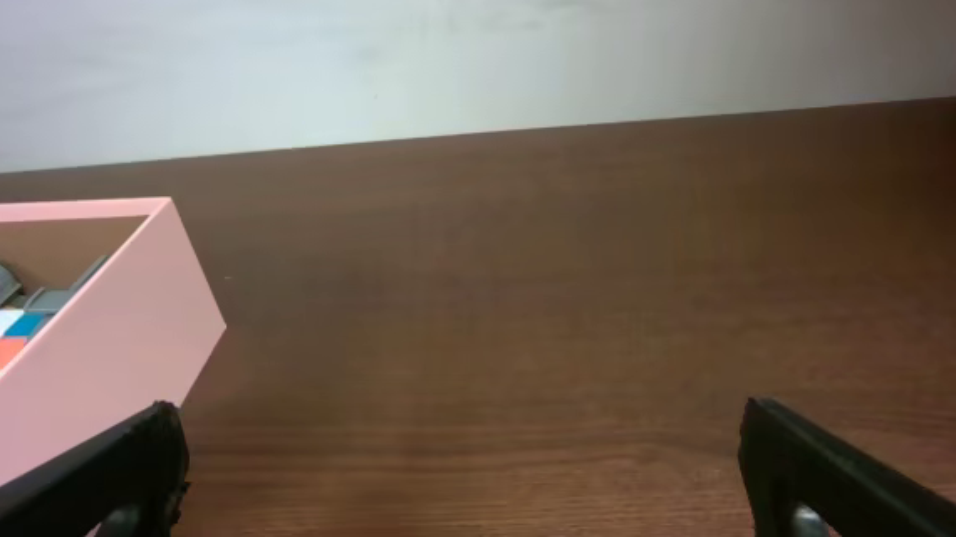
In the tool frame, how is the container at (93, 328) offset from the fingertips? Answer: left 0.166 meters, then down 0.073 meters, then forward 0.137 meters
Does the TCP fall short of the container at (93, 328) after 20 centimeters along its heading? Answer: no
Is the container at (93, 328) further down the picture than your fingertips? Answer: no
